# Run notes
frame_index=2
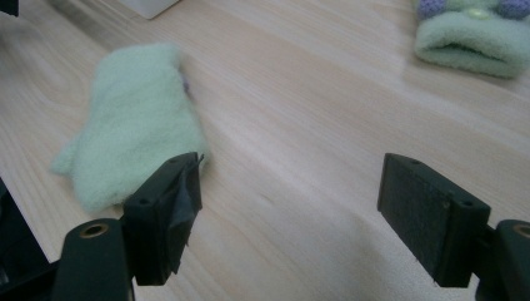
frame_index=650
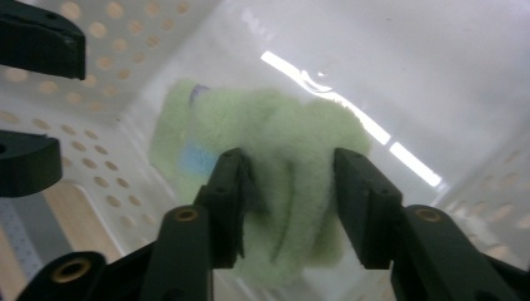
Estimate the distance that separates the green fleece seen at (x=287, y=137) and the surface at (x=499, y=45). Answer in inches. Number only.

5.4

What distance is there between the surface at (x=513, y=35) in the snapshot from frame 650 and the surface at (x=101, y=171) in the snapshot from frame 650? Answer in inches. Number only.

10.0

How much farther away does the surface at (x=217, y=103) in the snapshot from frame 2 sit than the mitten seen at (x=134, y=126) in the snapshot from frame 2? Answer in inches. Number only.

1.4

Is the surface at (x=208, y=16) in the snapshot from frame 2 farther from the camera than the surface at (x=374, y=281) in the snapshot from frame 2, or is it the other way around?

surface at (x=208, y=16) in the snapshot from frame 2

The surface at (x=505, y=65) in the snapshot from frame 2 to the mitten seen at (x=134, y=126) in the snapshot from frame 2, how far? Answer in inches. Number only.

7.9

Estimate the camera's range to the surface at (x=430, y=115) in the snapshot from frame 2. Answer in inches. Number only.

5.8

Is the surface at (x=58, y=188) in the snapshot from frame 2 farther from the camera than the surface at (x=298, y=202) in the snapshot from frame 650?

Yes

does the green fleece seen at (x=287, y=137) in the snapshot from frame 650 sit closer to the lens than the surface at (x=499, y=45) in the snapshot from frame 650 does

Yes

